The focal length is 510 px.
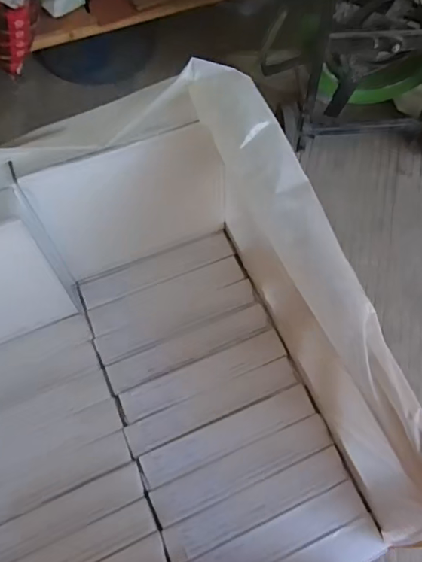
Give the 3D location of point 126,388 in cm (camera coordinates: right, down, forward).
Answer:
(-15.0, 19.4, 93.7)

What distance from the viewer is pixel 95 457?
34.81 inches

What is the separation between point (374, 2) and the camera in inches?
53.07

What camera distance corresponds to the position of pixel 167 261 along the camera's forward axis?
103.2cm

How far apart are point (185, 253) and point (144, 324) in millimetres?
170

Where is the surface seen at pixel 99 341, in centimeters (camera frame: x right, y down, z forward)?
(-20.8, 11.2, 97.6)

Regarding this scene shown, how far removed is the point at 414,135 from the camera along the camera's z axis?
1737mm

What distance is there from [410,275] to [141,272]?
3.195 feet

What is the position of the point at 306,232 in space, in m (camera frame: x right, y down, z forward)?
(0.130, -0.067, 0.672)

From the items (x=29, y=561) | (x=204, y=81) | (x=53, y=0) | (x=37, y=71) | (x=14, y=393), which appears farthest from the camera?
(x=37, y=71)

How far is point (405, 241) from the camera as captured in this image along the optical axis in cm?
159.4

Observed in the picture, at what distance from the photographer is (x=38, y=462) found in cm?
88.8

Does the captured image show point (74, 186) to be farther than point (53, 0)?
No

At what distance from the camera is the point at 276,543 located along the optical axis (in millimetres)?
808

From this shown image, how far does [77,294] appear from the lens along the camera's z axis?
0.996m

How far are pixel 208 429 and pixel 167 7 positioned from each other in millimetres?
1668

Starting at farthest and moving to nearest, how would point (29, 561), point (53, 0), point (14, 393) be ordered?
point (53, 0)
point (14, 393)
point (29, 561)

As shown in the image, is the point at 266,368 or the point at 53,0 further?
the point at 53,0

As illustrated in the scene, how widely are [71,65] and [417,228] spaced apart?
54.62 inches

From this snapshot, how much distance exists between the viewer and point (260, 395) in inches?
35.98

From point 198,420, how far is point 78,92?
1.541 meters

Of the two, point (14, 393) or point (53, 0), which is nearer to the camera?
point (14, 393)

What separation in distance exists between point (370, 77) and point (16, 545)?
1633 mm
